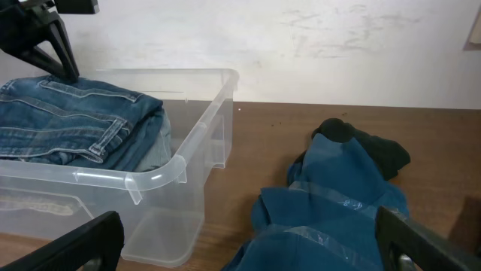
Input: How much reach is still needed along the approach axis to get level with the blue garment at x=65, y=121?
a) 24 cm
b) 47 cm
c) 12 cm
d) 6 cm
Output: a) 24 cm
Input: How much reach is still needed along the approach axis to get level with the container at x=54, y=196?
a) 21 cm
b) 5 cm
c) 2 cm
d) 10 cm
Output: d) 10 cm
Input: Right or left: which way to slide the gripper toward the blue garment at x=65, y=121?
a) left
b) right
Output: a) left
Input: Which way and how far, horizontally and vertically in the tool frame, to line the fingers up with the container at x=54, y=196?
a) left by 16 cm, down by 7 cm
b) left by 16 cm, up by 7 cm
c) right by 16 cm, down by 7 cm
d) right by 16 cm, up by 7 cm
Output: a) left by 16 cm, down by 7 cm
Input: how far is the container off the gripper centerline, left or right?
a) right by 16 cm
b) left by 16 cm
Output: b) left by 16 cm
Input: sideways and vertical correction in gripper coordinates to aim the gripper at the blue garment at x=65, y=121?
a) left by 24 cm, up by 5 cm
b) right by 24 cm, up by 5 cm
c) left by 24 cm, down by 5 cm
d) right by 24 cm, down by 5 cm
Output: c) left by 24 cm, down by 5 cm
